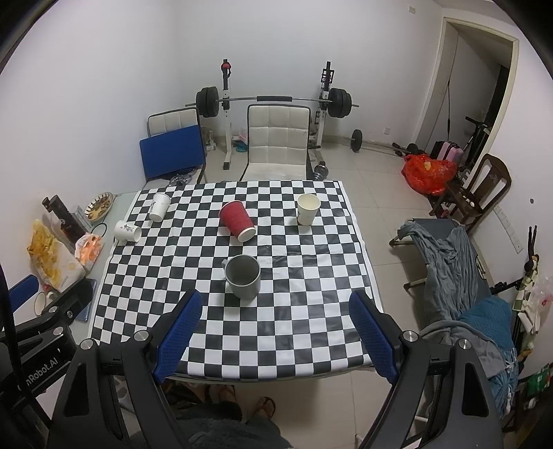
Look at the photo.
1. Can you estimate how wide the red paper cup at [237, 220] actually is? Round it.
~3 inches.
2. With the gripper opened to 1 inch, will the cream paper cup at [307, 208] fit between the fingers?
No.
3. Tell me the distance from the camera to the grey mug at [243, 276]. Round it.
~21 inches.
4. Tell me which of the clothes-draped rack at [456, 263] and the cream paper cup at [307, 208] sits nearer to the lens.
The cream paper cup.
